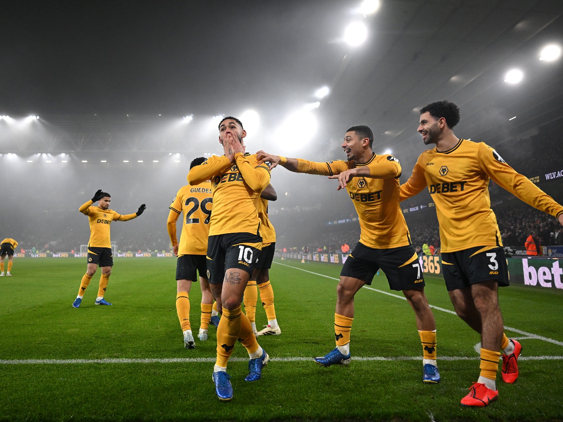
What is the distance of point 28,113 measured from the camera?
2924 cm

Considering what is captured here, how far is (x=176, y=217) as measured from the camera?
546 cm

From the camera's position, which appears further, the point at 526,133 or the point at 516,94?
the point at 526,133

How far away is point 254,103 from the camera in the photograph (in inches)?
1089

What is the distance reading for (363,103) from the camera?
77.7 ft

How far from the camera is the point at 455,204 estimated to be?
9.98 ft

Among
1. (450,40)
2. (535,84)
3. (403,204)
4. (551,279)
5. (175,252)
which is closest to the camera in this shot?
(175,252)

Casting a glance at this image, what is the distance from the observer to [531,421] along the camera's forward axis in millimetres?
2259

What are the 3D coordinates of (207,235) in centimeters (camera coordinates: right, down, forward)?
(-99, 33, 488)

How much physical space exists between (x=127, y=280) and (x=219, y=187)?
38.5ft

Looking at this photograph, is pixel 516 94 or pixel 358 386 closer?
pixel 358 386

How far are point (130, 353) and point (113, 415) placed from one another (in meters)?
1.63

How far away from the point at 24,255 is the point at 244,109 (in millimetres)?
34403

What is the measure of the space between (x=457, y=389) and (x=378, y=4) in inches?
584

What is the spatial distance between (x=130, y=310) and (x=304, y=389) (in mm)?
5200

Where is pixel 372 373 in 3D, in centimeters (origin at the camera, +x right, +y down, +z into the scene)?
(80, 144, 317)

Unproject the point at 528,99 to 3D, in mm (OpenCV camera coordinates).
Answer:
(14904, -6722, 21322)

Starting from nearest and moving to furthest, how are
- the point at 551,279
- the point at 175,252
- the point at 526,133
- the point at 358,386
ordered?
the point at 358,386
the point at 175,252
the point at 551,279
the point at 526,133

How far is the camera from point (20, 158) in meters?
47.3

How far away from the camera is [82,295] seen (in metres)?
7.50

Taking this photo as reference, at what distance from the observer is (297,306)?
7.59m

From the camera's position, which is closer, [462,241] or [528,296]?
[462,241]

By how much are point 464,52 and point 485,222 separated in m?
17.0
